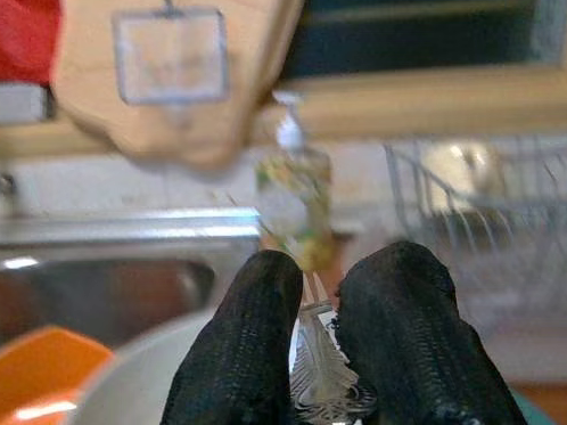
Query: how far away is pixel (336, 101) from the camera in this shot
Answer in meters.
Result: 0.584 m.
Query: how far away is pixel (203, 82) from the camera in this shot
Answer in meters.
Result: 0.531 m.
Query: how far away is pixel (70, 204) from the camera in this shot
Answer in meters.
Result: 0.639 m.
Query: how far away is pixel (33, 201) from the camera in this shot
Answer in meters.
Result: 0.644 m.
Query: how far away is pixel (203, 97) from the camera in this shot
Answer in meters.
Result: 0.532 m.
